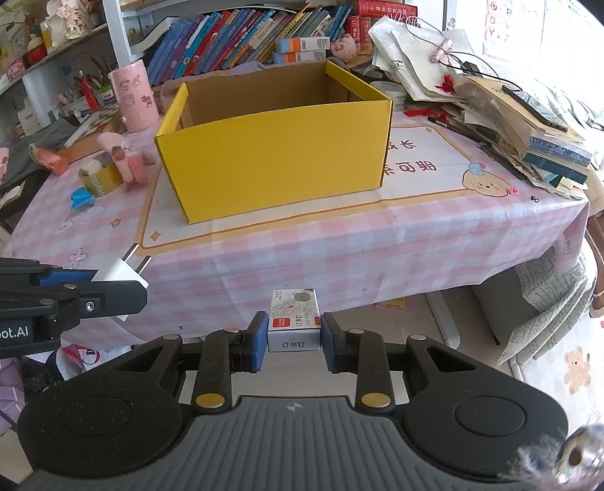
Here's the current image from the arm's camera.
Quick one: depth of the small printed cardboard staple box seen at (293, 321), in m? Around 0.127 m.
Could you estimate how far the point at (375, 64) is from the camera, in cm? That's 50.4 cm.
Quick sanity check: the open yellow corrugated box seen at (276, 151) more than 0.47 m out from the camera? no
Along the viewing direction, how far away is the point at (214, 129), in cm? 23.2 cm.
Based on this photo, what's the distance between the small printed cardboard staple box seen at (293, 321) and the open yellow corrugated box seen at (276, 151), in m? That's roughly 0.191 m.
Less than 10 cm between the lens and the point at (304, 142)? no
